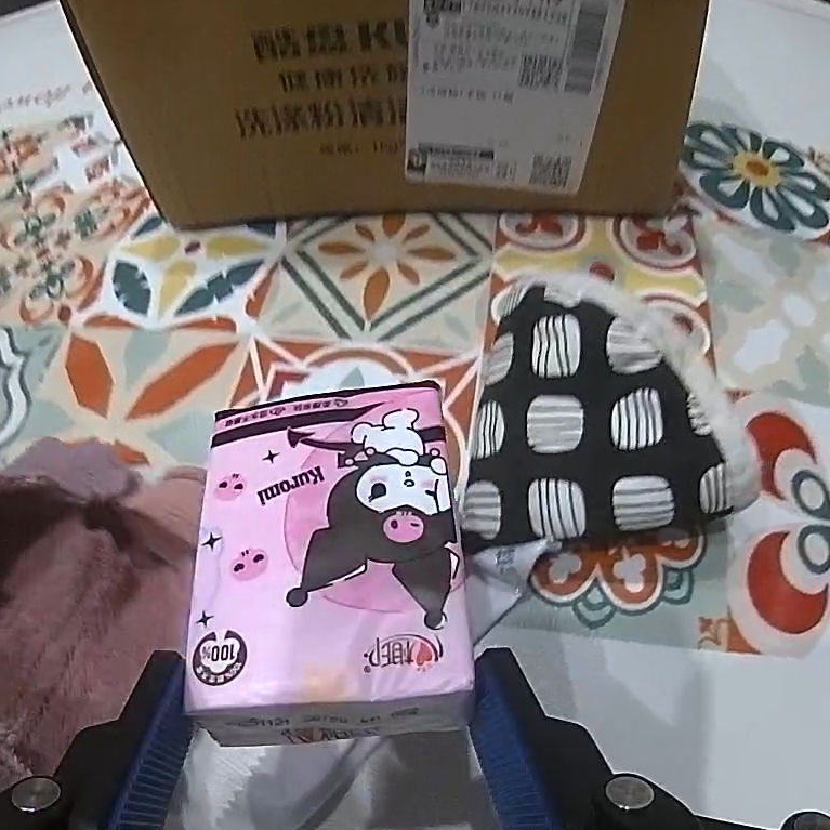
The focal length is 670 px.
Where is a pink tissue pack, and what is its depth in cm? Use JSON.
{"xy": [328, 624], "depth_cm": 10.6}
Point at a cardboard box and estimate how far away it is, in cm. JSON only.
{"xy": [250, 10], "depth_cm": 18.4}
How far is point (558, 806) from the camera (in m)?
0.073
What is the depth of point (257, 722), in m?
0.106
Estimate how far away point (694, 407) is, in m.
0.154
